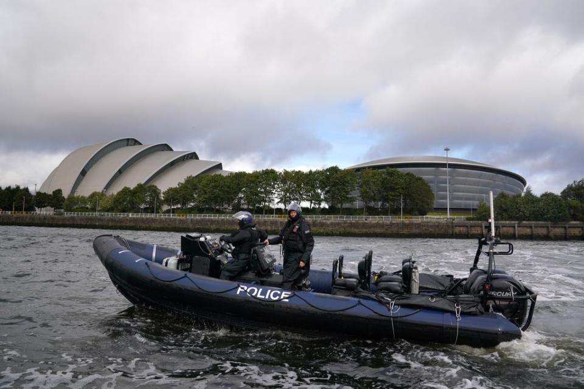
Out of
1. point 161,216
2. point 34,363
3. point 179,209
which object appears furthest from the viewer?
point 179,209

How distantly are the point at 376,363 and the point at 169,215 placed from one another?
55994 mm

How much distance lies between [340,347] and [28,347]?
5.19 meters

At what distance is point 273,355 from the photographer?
274 inches

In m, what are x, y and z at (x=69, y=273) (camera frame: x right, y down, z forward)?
(-7.44, 2.64, 14.30)

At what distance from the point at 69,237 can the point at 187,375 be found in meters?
32.5

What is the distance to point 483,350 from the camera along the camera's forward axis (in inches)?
273

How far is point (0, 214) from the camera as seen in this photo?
66812 mm

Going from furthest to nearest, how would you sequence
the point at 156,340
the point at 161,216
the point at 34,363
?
the point at 161,216 > the point at 156,340 > the point at 34,363

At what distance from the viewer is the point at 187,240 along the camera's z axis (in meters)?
8.98

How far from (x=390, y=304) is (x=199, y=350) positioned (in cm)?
331

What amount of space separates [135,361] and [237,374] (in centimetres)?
168

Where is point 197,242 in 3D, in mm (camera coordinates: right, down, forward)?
(-1958, 989, 8844)

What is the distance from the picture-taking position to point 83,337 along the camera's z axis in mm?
7699

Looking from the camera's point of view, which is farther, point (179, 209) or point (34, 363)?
point (179, 209)

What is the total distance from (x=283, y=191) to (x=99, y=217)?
1097 inches

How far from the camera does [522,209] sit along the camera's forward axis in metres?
56.6

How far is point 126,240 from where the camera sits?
11.6 meters

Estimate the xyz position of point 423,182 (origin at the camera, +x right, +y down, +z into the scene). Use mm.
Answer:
(23566, -2231, 76438)

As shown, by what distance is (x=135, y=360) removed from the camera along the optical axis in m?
6.69

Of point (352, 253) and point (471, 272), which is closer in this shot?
point (471, 272)

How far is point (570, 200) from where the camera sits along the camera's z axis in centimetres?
6581

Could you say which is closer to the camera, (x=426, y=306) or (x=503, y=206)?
(x=426, y=306)
